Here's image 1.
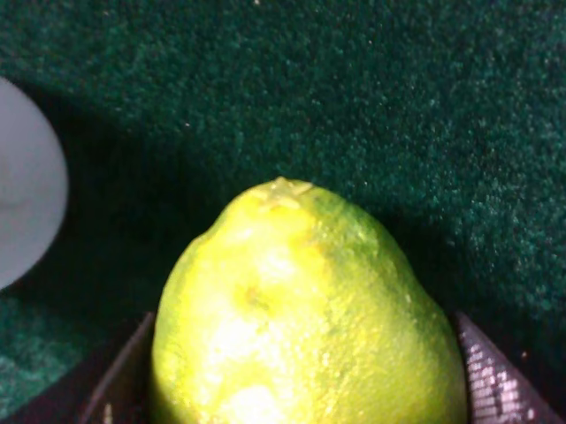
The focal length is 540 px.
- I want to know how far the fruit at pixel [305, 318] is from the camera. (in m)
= 0.085
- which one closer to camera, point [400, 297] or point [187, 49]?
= point [400, 297]
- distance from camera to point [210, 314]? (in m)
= 0.089
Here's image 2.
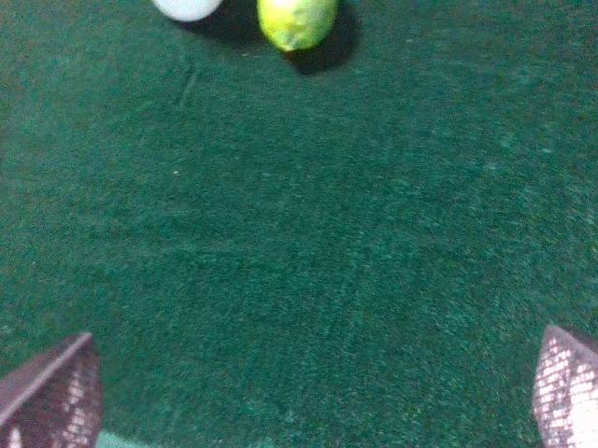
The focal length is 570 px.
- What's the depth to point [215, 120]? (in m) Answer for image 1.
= 0.158
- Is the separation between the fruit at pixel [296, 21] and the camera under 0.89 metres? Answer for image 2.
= Yes.
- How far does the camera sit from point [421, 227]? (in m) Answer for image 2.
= 0.437
